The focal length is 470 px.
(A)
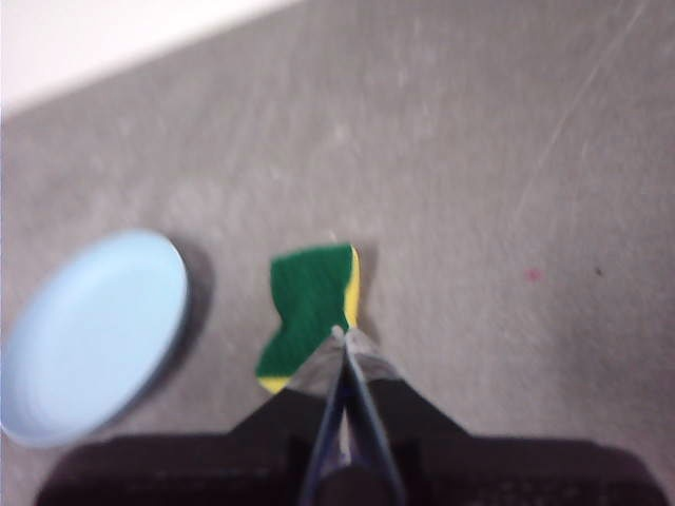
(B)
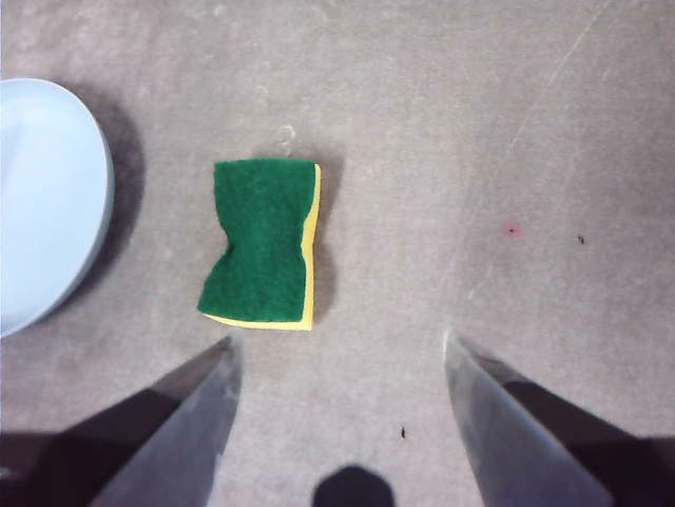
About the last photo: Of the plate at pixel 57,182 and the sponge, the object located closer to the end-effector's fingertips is the sponge.
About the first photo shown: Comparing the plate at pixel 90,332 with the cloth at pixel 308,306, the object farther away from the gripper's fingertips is the plate.
